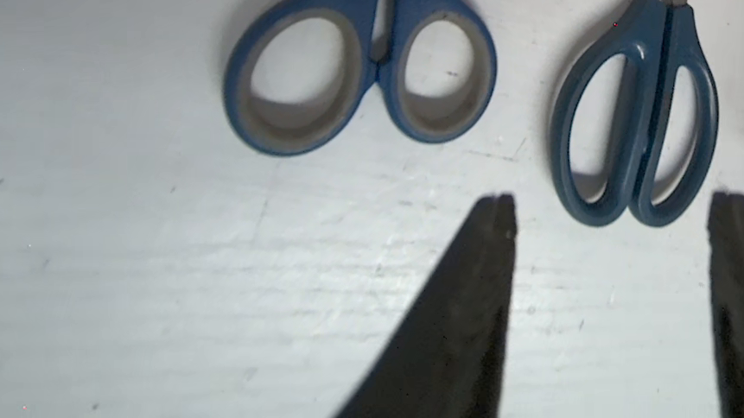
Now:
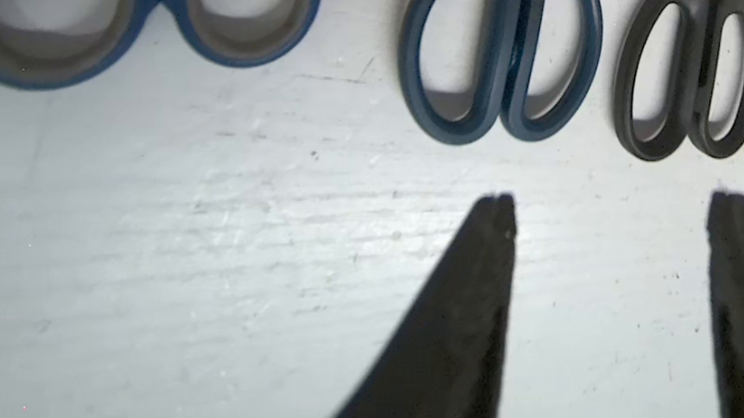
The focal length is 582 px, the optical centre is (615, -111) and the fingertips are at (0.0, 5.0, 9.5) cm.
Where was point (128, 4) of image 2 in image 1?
[353, 83]
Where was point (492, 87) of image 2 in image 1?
[625, 172]
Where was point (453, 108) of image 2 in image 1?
[589, 190]
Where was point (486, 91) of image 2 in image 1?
[620, 175]
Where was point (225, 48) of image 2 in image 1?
[420, 125]
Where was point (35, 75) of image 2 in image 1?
[280, 144]
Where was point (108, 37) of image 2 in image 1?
[334, 111]
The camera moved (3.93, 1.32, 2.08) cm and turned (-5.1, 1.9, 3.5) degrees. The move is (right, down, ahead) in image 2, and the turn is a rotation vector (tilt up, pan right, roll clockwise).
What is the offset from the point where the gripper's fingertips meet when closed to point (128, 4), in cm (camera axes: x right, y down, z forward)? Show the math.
In image 1: (353, 83)
Lens distortion: small
With the camera's turn undone = (353, 83) rotated by (5.1, -1.9, -3.5) degrees = (347, 45)
Disparity in x = 347 - 128 = 219 px
Pixels from centre = 347 - 615 = -268 px
Depth = (focal length × move right - pixels from centre × move ahead) / disparity = (582 × 3.93 - (-268) × 2.08) / 219 = (2287.26 - (-557.44)) / 219 = 2844.7 / 219 = 13.0 cm
Right of the camera ≈ -10.9 cm
Down from the camera ≈ 2.4 cm
Offset = (right, down, depth) - fingertips = (-10.9, 2.4, 13.0) - (0.0, 5.0, 9.5) = (-10.9, -2.6, 3.5) cm
If I closed now, would that point be between the fingertips? no
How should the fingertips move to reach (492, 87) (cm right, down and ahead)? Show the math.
In image 1: (625, 172)
Lens distortion: small
With the camera's turn undone = (625, 172) rotated by (5.1, -1.9, -3.5) degrees = (621, 110)
Disparity in x = 621 - 492 = 129 px
Pixels from centre = 621 - 615 = 6 px
Depth = (focal length × move right - pixels from centre × move ahead) / disparity = (582 × 3.93 - 6 × 2.08) / 129 = (2287.26 - 12.48) / 129 = 2274.78 / 129 = 17.6 cm
Right of the camera ≈ -3.8 cm
Down from the camera ≈ 5.7 cm
Offset = (right, down, depth) - fingertips = (-3.8, 5.7, 17.6) - (0.0, 5.0, 9.5) = (-3.8, 0.7, 8.1) cm
If I closed now, would that point be between the fingertips? no
